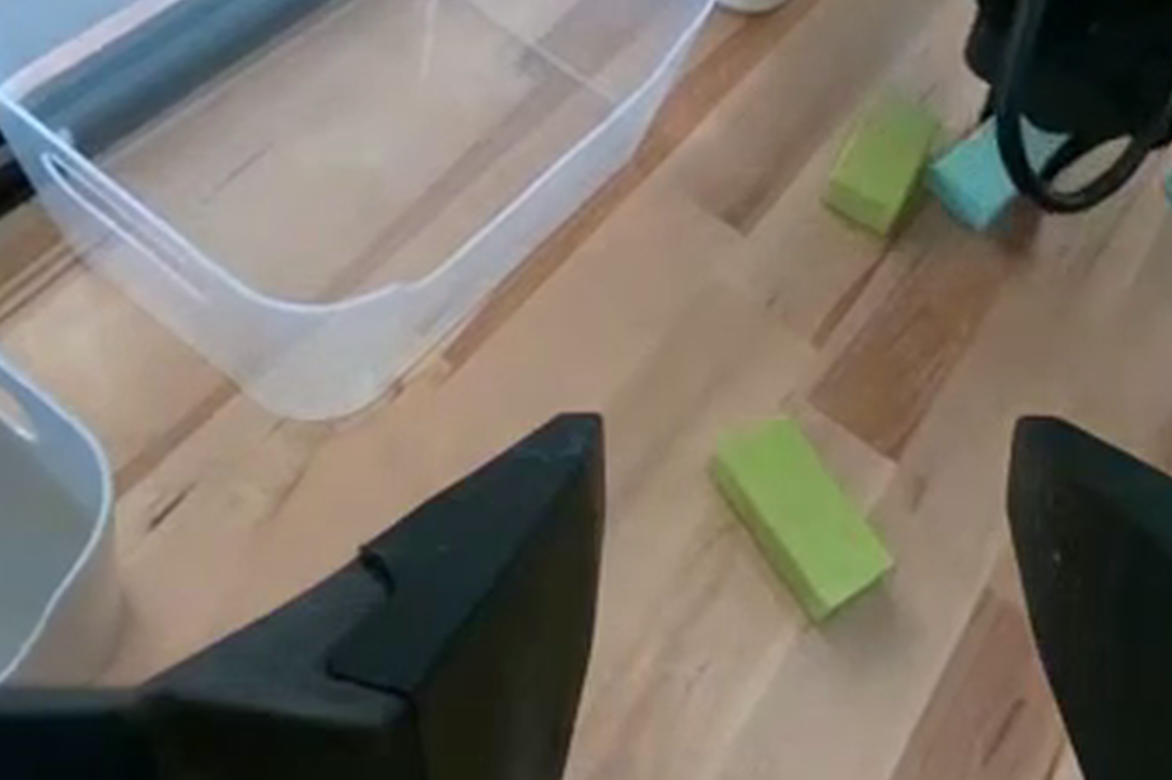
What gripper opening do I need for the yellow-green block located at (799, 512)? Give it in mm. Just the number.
31

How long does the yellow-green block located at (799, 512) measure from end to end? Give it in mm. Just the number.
60

